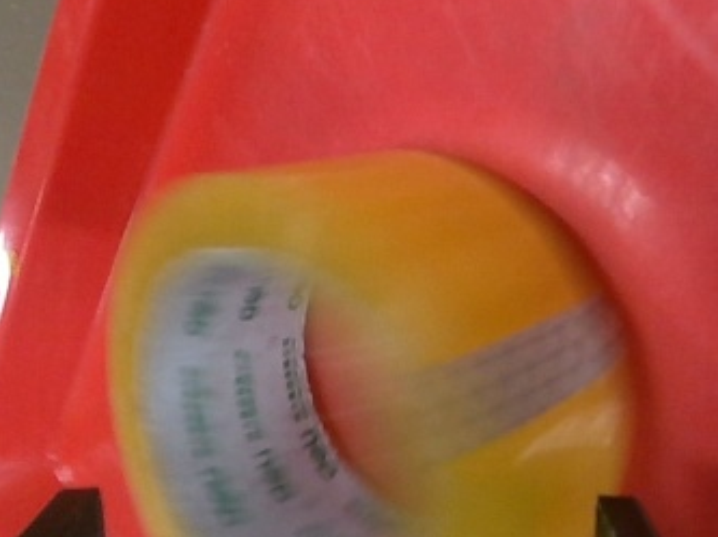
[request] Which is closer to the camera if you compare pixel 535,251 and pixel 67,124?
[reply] Pixel 535,251.
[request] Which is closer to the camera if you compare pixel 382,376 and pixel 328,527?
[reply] Pixel 382,376.
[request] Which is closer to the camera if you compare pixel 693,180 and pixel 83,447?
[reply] Pixel 693,180.
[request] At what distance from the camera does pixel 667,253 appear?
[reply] 6.6 inches.
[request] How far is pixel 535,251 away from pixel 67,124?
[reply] 5.4 inches.
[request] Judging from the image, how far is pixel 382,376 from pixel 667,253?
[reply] 2.6 inches.
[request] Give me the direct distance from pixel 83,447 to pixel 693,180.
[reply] 9.3 inches.
